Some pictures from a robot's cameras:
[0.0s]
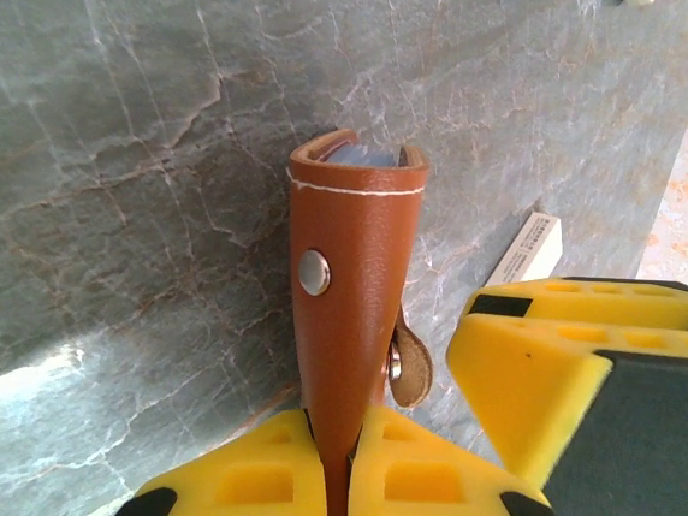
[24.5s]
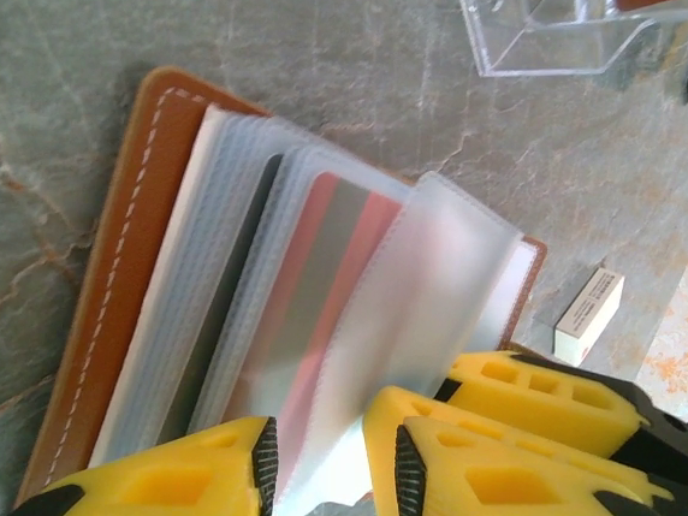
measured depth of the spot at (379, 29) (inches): 4.1
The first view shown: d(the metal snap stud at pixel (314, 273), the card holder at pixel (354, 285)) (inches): 0.2
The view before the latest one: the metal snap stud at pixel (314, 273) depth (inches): 2.6
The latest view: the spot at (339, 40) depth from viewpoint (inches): 3.9
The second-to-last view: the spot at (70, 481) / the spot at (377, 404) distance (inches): 3.0
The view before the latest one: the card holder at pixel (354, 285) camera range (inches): 2.6
